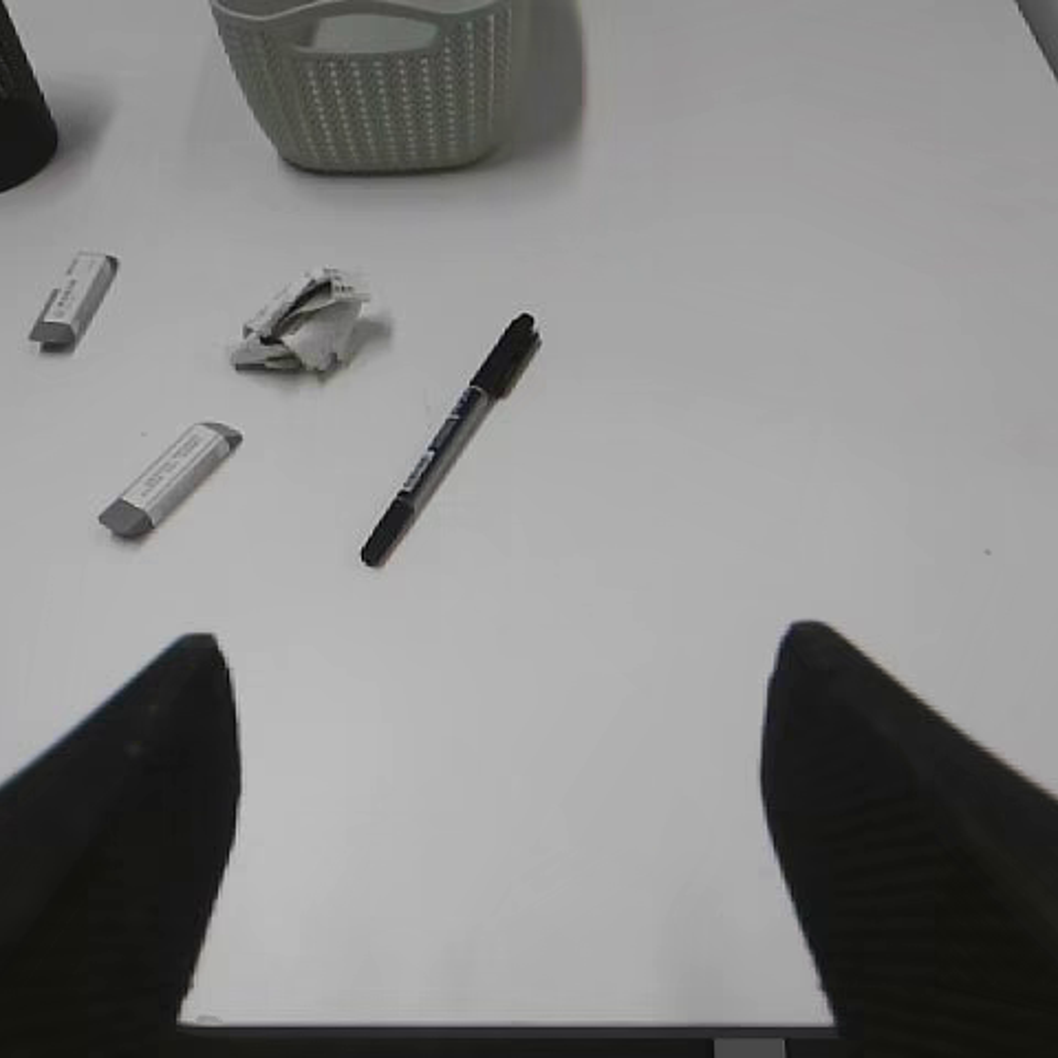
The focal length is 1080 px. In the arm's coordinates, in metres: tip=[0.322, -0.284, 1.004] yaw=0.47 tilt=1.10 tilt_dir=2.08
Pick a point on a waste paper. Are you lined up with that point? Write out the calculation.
Waste paper: pixel (303, 325)
Where the gripper would land, going straight down: below the image
Gap right in the image ≈ -0.092 m
Gap up in the image ≈ 0.280 m
Image right, in the arm's axes = (cos(yaw), sin(yaw)) = (cos(0.47), sin(0.47)) = (0.892, 0.453)
Image up, in the arm's axes = (-sin(yaw), cos(yaw)) = (-0.453, 0.892)
Move = gap right × image right + gap up × image up = -0.092 × (0.892, 0.453) + 0.280 × (-0.453, 0.892) = (-0.209, 0.208) m
Target = tip + move = (0.322, -0.284) + (-0.209, 0.208) = (0.113, -0.076) m
Distance to move = √((-0.209)² + 0.208²) = 0.295 m
Lined up (within 0.02 m)? 0.295 ≥ 0.02, so no
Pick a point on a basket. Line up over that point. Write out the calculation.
Basket: pixel (369, 76)
Where the gripper would land, going straight down: below the image
Gap right in the image ≈ -0.065 m
Gap up in the image ≈ 0.400 m
Image right, in the arm's axes = (cos(yaw), sin(yaw)) = (cos(0.47), sin(0.47)) = (0.892, 0.453)
Image up, in the arm's axes = (-sin(yaw), cos(yaw)) = (-0.453, 0.892)
Move = gap right × image right + gap up × image up = -0.065 × (0.892, 0.453) + 0.400 × (-0.453, 0.892) = (-0.239, 0.327) m
Target = tip + move = (0.322, -0.284) + (-0.239, 0.327) = (0.083, 0.043) m
Distance to move = √((-0.239)² + 0.327²) = 0.405 m
Already lined up (within 0.02 m)? 0.405 ≥ 0.02, so no
